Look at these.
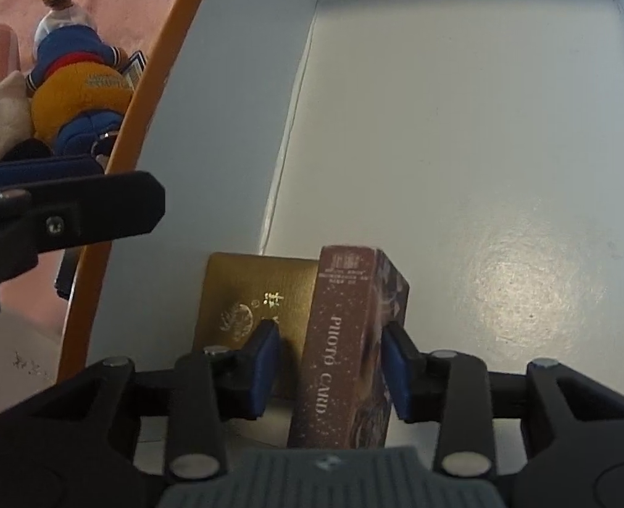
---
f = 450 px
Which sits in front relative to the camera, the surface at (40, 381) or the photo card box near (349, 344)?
The photo card box near (349, 344), by the look of it.
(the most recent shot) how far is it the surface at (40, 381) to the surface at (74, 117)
Straight line: 149mm.
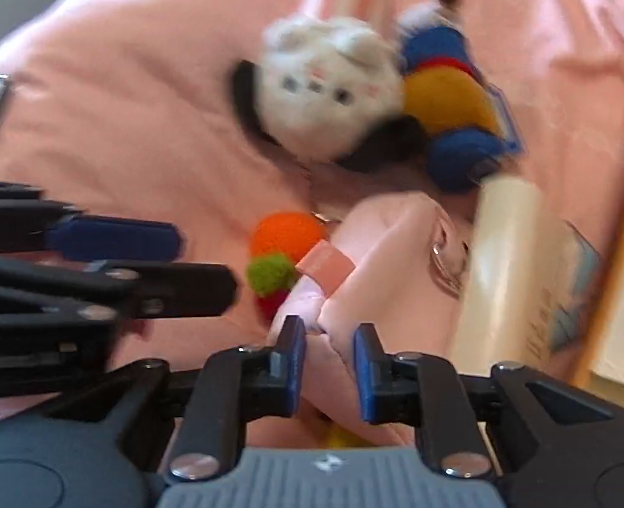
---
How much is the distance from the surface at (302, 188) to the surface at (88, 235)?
~132mm
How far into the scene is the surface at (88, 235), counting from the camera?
I'd estimate 163mm.
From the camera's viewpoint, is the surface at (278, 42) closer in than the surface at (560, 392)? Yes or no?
no
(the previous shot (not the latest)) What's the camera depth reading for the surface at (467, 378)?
85mm.
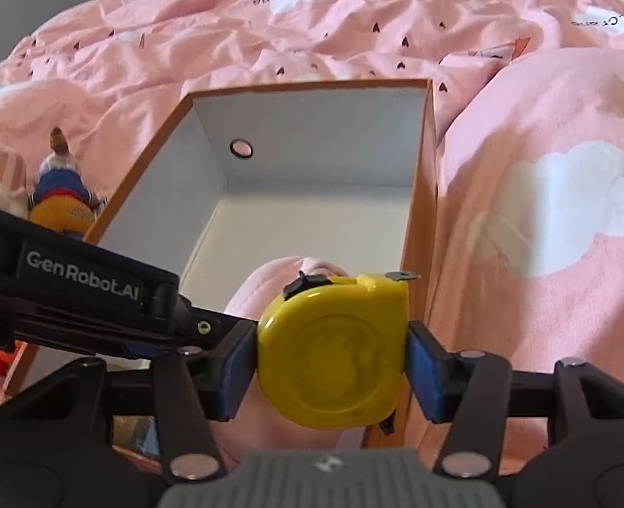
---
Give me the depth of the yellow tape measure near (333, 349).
The yellow tape measure near (333, 349) sits about 123mm away.
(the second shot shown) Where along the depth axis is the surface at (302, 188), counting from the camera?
The camera is 263mm from the surface at (302, 188).
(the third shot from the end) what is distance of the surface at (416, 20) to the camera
The camera is 257mm from the surface at (416, 20).
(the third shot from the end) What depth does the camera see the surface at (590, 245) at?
Close to 190mm.
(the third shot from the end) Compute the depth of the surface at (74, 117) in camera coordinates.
Approximately 238mm.
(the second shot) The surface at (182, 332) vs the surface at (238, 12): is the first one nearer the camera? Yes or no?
yes
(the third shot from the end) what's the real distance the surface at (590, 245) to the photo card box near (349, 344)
Just about 134mm.
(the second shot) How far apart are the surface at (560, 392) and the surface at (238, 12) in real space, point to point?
Roughly 268mm.
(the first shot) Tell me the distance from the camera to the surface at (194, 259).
I'd estimate 197mm.
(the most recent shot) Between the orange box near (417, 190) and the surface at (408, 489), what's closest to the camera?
The surface at (408, 489) is closer to the camera.
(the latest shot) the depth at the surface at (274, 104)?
The camera is 372mm from the surface at (274, 104).
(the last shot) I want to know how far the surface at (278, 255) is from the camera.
It's about 396mm away.
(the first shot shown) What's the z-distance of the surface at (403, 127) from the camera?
Looks like 243mm.
